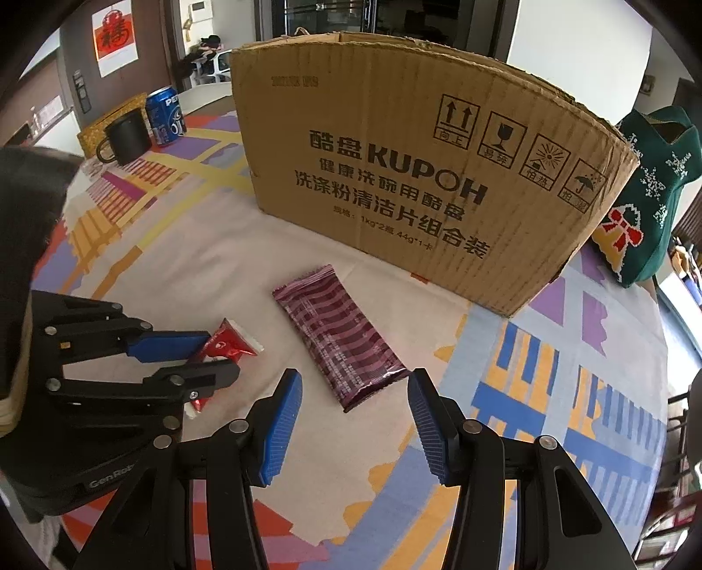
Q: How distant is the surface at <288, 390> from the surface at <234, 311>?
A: about 3.9 inches
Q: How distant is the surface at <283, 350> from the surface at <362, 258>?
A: about 3.5 inches
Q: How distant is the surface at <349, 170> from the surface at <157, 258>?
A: about 7.5 inches
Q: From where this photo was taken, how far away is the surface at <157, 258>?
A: about 7.8 inches
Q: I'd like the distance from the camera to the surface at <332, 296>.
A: about 6.9 inches
